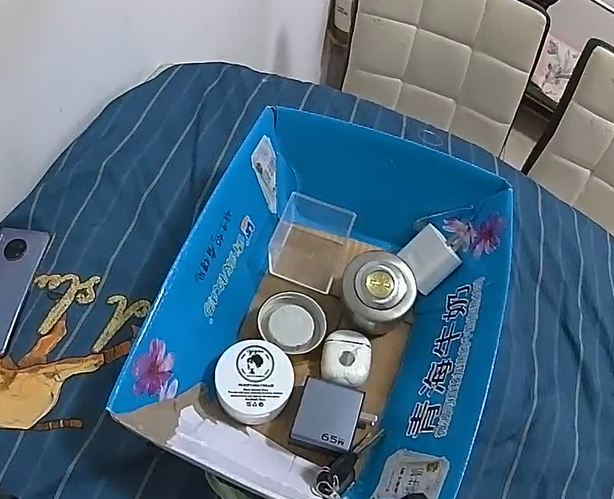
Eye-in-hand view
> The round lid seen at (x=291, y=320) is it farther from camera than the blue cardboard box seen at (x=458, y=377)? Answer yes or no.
Yes.
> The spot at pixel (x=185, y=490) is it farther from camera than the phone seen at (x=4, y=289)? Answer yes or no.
No.
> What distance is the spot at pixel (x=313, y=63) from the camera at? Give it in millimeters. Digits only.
1469
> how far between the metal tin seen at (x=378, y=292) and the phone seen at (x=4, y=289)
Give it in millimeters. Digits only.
392
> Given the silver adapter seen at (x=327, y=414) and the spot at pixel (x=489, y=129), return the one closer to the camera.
silver adapter seen at (x=327, y=414)
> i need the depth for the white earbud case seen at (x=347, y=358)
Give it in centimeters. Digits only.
42.2
